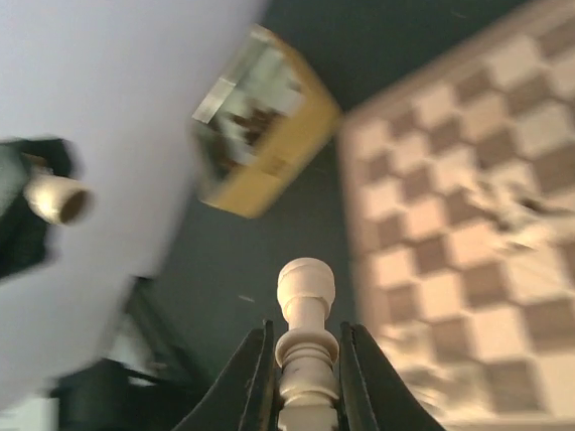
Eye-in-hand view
Prompt: Can you measure the spot at pixel x=66, y=114 to the spot at pixel x=507, y=165 in cm? A rough figure will do.
Response: 59

Prompt: Say how far the spot at pixel x=220, y=334 is from the spot at pixel x=466, y=343. Give it in cm. A rough figure will do.
Response: 31

Prompt: ok so the spot at pixel x=179, y=377 and the spot at pixel x=427, y=188, which one is further away from the camera in this shot
Response: spot at pixel x=179, y=377

Prompt: Checking: how far is the spot at pixel x=466, y=343 from my camera right now in cm? A rough figure will do.
Response: 25

Prompt: How far are the spot at pixel x=3, y=33 and the spot at pixel x=427, y=188 from each other in cm? A rough figure will do.
Response: 58

